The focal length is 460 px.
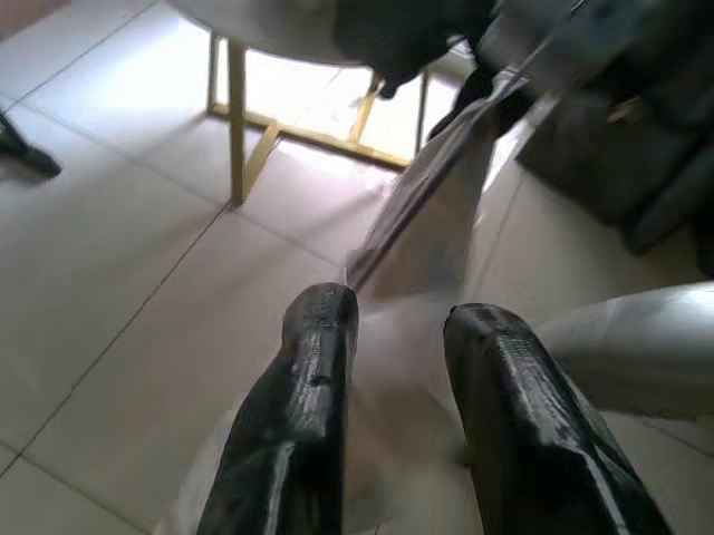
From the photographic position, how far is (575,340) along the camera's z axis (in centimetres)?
40.0

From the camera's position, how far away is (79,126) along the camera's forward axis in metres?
1.00

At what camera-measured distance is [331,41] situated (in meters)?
0.64

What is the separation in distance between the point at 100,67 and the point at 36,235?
470 mm

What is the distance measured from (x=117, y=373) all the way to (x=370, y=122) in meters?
0.85

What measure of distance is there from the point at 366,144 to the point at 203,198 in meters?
0.44

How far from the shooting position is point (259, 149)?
1082 millimetres

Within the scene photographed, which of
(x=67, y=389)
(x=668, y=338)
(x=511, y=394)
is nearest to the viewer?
(x=511, y=394)

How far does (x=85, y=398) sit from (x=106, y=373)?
52mm

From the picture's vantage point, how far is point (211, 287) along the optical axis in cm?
90.1

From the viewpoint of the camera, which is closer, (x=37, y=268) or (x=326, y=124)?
(x=37, y=268)

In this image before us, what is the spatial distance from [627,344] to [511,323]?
1.061 feet

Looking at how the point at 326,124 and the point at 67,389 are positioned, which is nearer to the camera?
the point at 67,389

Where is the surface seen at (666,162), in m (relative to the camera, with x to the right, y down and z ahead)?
(0.675, -0.237, 0.993)

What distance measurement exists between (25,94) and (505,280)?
1188 millimetres

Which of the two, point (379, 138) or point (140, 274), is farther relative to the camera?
point (379, 138)

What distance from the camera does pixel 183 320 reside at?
2.853 feet

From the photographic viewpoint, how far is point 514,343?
74 mm

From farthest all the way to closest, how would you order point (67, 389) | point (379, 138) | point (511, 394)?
point (379, 138) → point (67, 389) → point (511, 394)

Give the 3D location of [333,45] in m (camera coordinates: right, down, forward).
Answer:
(-0.044, -0.320, 0.639)

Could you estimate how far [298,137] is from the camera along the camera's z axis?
1134mm

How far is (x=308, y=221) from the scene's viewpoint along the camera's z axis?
101.3cm

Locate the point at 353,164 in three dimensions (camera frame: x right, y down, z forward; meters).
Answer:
(-0.025, -0.255, 1.105)
